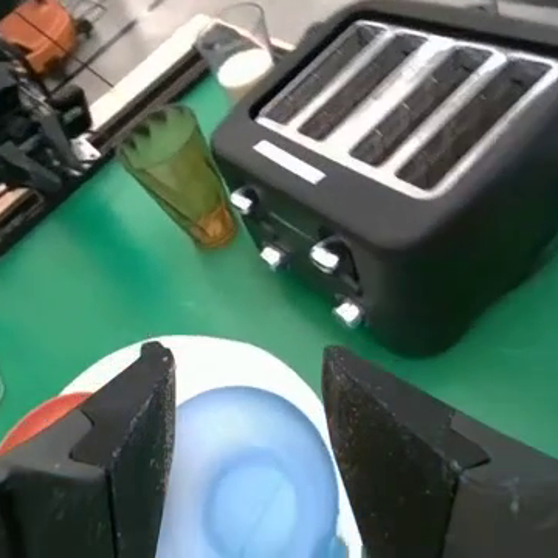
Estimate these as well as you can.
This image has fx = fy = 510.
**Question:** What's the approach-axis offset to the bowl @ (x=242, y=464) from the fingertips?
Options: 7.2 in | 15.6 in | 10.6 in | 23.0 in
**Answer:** 10.6 in

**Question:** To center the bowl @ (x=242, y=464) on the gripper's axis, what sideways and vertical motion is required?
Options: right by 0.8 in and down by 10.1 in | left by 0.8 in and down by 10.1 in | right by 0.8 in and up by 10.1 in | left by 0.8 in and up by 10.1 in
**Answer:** right by 0.8 in and down by 10.1 in

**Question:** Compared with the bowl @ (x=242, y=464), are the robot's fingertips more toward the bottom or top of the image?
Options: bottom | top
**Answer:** top

